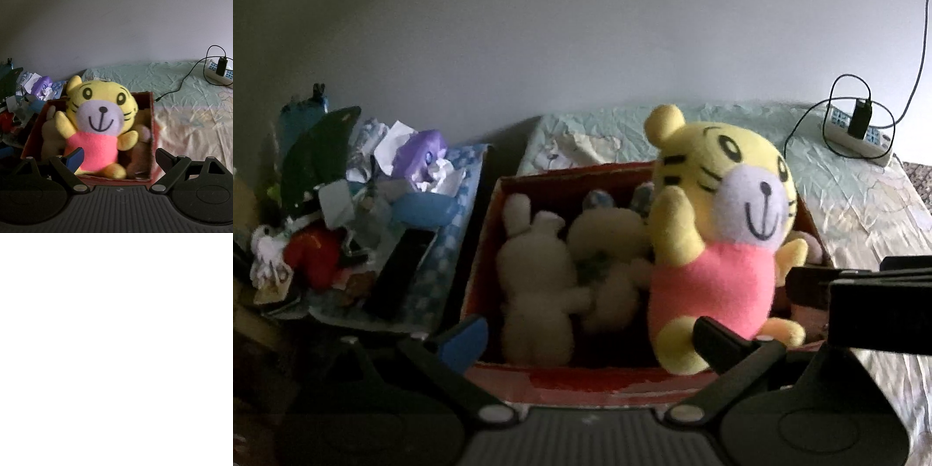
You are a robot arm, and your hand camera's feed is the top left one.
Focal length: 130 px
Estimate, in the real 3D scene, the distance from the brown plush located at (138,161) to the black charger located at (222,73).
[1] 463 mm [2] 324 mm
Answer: 1
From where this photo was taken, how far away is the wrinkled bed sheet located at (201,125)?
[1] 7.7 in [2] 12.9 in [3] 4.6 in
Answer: 2
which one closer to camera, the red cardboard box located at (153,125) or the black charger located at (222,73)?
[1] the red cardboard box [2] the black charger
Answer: 1
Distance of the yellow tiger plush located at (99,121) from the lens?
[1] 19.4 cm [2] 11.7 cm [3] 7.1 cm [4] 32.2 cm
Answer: 1
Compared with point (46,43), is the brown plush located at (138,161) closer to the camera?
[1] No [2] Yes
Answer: 2
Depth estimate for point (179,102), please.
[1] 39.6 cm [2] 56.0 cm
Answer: 1
